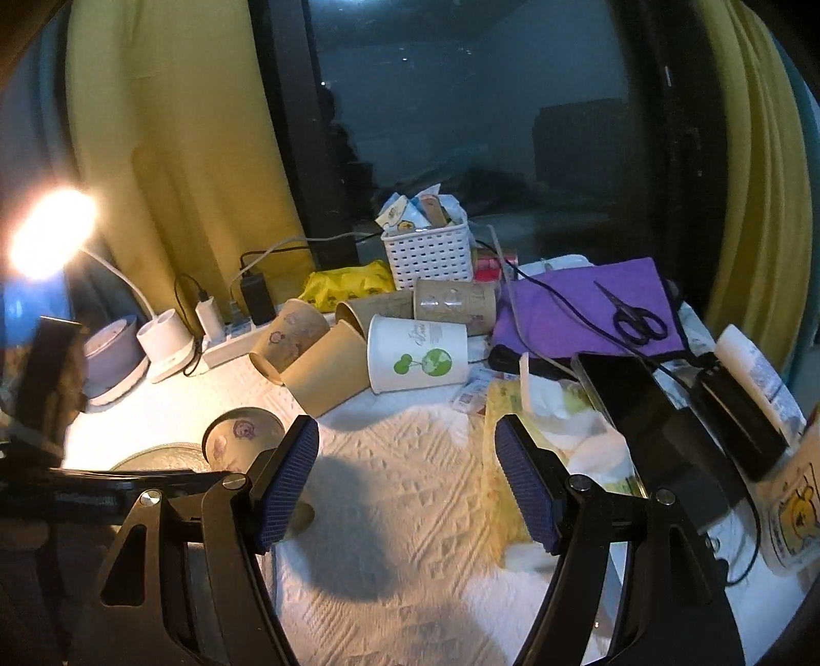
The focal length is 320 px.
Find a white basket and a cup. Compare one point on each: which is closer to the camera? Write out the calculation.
White basket: at (434, 253), depth ≈ 35.5 cm
Cup: at (408, 354), depth ≈ 26.0 cm
Comparison: 26.0 < 35.5
Answer: cup
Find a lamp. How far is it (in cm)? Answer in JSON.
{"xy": [169, 343], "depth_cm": 42.2}
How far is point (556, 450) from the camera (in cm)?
15.7
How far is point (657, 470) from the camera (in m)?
0.129
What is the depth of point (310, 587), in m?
0.146
